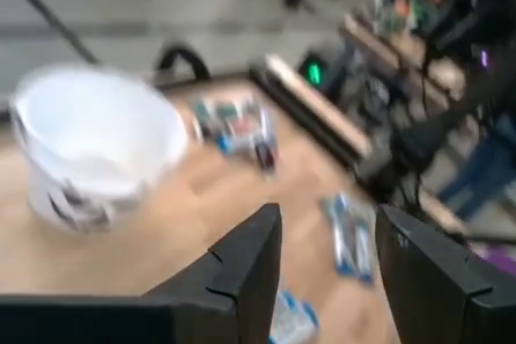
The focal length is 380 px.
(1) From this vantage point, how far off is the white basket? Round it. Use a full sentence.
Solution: From the lens, the white basket is about 45 centimeters away.
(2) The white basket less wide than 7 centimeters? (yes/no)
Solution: no
